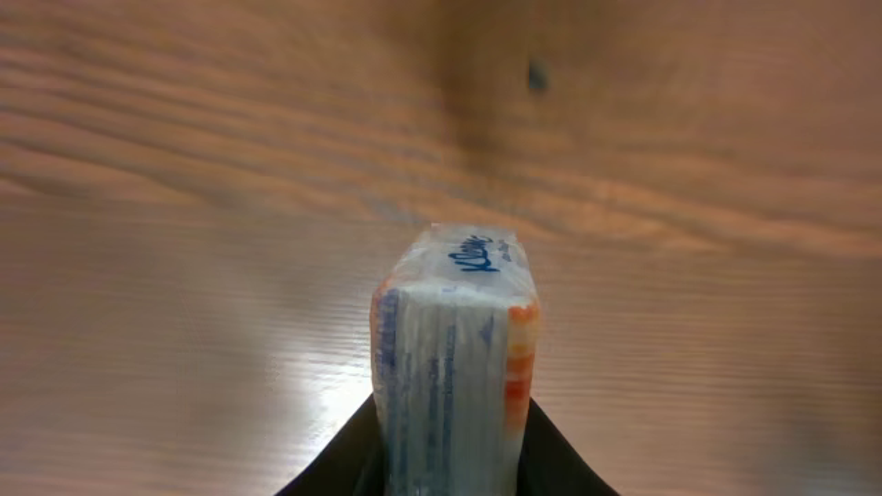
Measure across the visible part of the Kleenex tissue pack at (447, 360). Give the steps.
True size ≈ 2.5 cm
Endpoints: (371, 360), (534, 360)
Apparent size = 534 - 371 = 163 px
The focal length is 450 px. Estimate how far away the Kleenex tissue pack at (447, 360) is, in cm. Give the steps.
Distance = focal length · true size / apparent size = 450 · 2.5 / 163 = 6.9 cm
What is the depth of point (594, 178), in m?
0.245
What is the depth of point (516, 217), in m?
0.245
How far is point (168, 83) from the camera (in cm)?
22.3
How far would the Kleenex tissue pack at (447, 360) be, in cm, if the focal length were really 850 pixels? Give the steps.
Distance = focal length · true size / apparent size = 850 · 2.5 / 163 = 13.0 cm
